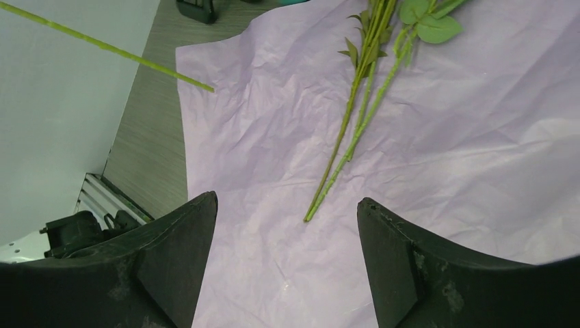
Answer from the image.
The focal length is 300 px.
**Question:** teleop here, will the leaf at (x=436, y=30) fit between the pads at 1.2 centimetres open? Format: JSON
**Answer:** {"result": false}

